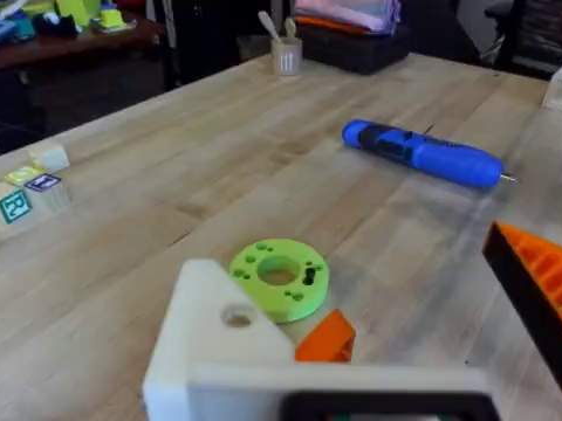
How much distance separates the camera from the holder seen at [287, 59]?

~0.799 meters

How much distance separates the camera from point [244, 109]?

~0.698 meters

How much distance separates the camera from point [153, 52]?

~3.238 meters

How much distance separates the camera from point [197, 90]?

~0.758 meters

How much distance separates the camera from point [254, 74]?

~0.825 meters

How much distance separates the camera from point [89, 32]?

~1.402 meters

